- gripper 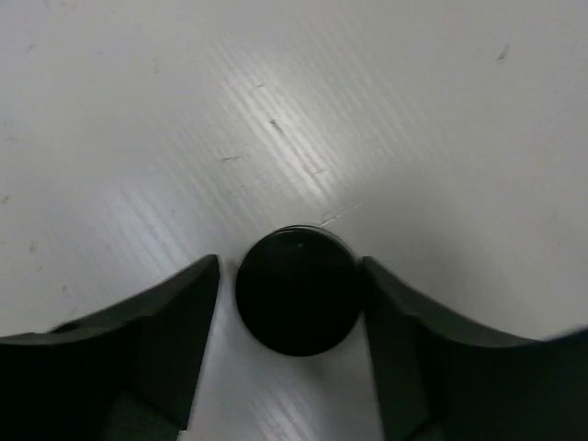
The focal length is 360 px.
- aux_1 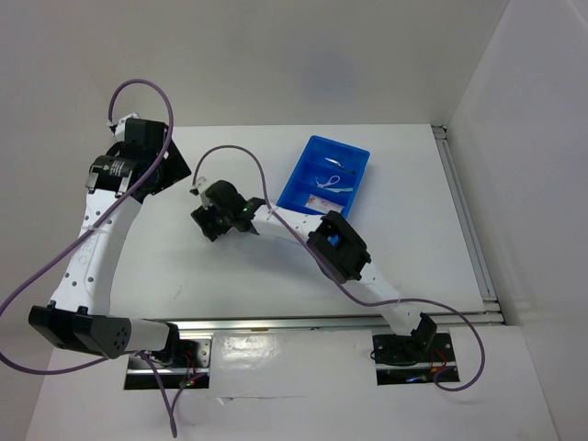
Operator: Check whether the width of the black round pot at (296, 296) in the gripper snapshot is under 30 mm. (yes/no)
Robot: No.
